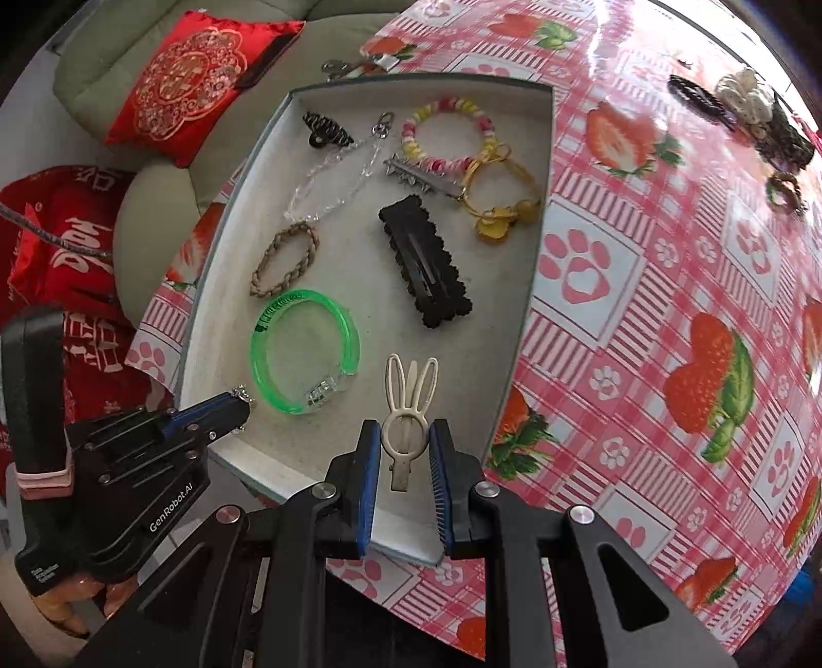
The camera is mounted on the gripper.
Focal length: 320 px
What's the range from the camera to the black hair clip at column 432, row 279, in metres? 0.169 metres
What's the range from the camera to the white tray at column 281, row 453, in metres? 0.198 metres
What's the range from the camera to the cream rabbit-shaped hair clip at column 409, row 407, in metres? 0.125 metres
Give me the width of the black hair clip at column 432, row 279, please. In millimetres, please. 28 millimetres
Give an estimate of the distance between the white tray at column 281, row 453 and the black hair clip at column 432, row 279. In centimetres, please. 15.1 centimetres
